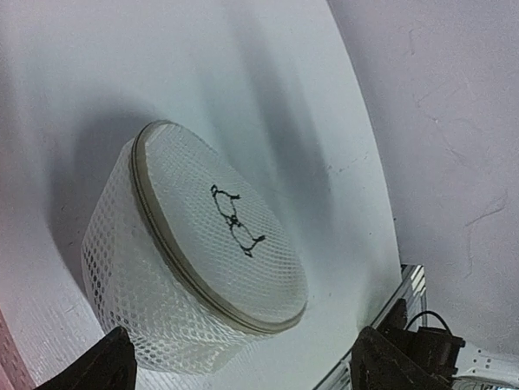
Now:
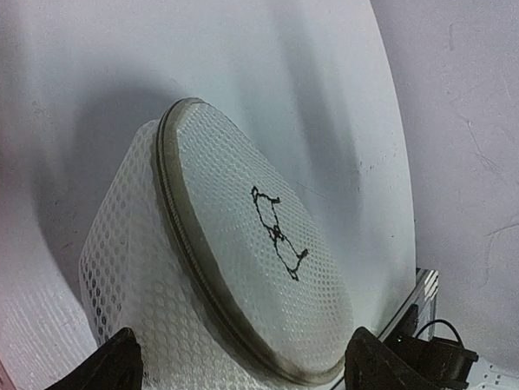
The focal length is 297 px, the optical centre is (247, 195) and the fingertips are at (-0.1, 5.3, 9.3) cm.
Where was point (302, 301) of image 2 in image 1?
[255, 272]
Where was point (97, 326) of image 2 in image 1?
[96, 304]
